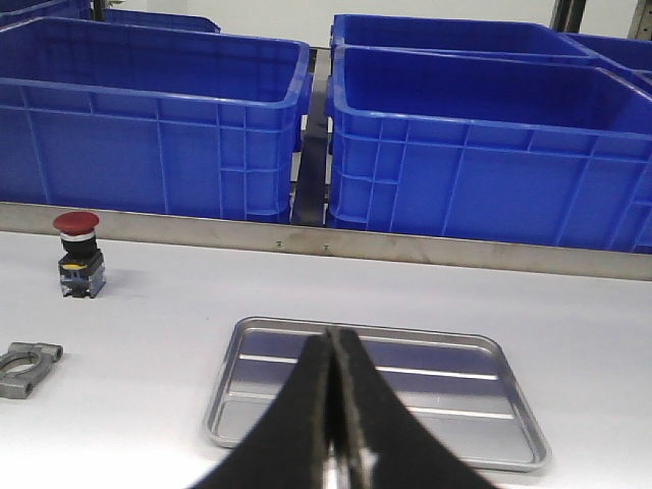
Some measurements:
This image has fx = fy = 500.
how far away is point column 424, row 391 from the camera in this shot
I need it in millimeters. 398 mm, roughly.
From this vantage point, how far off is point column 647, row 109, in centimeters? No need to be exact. Close to 65 cm.
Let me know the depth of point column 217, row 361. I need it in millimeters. Roughly 416 mm.
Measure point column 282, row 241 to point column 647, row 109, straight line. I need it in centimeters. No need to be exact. Looks like 50 cm.
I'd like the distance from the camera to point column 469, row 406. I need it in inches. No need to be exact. About 15 in from the camera.
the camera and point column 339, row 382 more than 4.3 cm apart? Yep
